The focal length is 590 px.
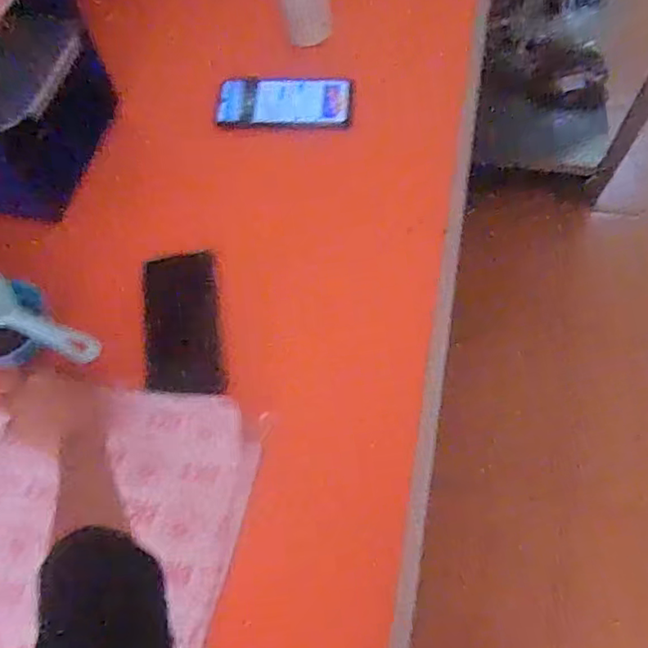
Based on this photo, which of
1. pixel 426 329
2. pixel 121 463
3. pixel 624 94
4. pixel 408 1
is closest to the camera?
pixel 121 463

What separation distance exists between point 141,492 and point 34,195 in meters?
0.33

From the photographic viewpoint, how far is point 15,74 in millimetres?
566

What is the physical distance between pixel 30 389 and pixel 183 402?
0.14 m

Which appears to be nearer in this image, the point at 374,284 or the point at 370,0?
the point at 374,284

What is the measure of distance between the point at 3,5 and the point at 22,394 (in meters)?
0.36

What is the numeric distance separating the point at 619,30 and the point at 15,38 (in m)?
1.22

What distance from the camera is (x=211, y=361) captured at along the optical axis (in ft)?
1.92

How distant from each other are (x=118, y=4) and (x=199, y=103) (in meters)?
0.17

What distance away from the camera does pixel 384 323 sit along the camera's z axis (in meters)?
0.62

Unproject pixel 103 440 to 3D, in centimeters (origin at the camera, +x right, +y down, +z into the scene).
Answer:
(-20.3, 10.7, 54.4)

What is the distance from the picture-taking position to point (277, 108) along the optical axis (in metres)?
0.74

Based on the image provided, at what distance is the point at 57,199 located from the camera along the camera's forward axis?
649mm

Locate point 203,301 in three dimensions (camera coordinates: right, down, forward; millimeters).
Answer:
(-124, -23, 610)

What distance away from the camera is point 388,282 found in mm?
625

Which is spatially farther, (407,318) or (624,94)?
(624,94)

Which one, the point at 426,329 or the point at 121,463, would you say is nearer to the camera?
the point at 121,463

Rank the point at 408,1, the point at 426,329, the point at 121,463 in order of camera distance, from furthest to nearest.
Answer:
the point at 408,1, the point at 426,329, the point at 121,463

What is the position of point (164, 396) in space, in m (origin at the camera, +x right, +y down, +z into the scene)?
(-0.154, 0.070, 0.571)

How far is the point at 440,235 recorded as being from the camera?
63.6cm

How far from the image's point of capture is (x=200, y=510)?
529mm

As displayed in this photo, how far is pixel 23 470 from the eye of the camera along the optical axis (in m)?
0.54

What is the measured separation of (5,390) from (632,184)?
1364 millimetres
